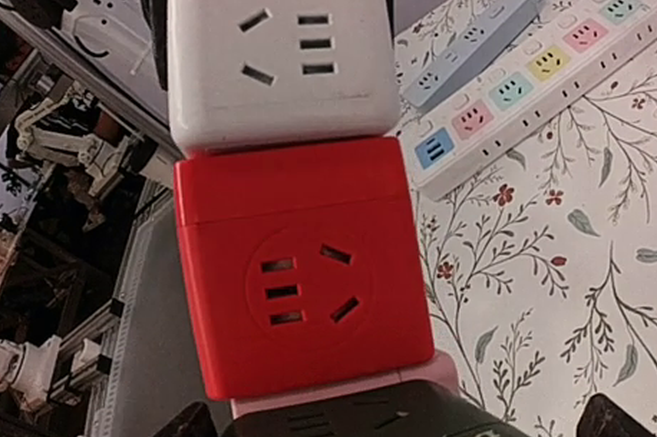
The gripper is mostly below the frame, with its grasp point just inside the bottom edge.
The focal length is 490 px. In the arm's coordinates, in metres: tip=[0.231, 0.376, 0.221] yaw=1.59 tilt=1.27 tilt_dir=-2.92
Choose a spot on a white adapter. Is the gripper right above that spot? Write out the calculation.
White adapter: pixel (281, 55)
Where the gripper would land: (396, 430)
Offset right in the picture ≈ 0.003 m
Offset up in the picture ≈ 0.069 m
Picture right, in the arm's axes = (cos(yaw), sin(yaw)) = (cos(1.59), sin(1.59)) = (-0.019, 1.000)
Picture up, in the arm's axes = (-sin(yaw), cos(yaw)) = (-1.000, -0.019)
Move = offset right × picture right + offset up × picture up = 0.003 × (-0.019, 1.000) + 0.069 × (-1.000, -0.019) = (-0.069, 0.002) m
Target = tip + move = (0.231, 0.376) + (-0.069, 0.002) = (0.162, 0.378) m
Length of the move = √((-0.069)² + 0.002²) = 0.069 m
Lined up (within 0.02 m)? 0.069 ≥ 0.02, so no
